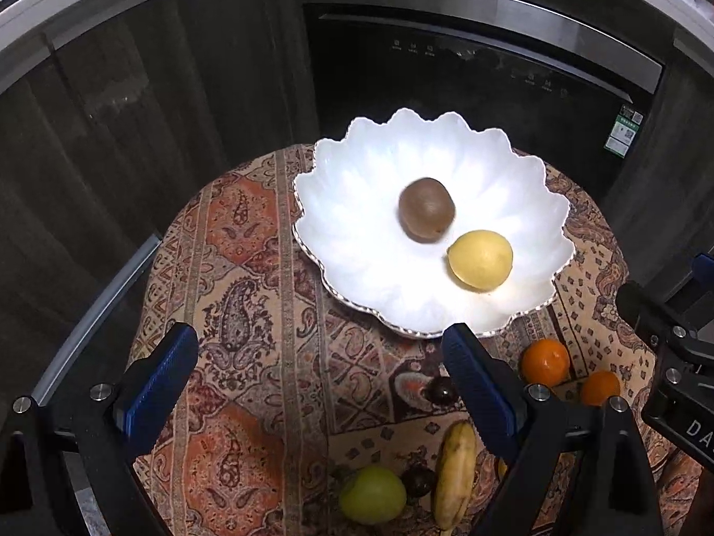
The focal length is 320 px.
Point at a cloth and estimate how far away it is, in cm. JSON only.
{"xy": [301, 392], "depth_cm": 25.5}
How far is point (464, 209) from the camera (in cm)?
34.8
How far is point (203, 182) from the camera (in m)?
0.511
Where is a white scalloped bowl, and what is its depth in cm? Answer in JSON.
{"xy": [385, 274], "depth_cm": 30.7}
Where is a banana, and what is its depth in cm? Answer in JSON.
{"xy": [455, 465], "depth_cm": 18.1}
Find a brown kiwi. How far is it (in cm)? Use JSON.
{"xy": [426, 206], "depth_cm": 30.3}
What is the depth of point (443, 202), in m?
0.300
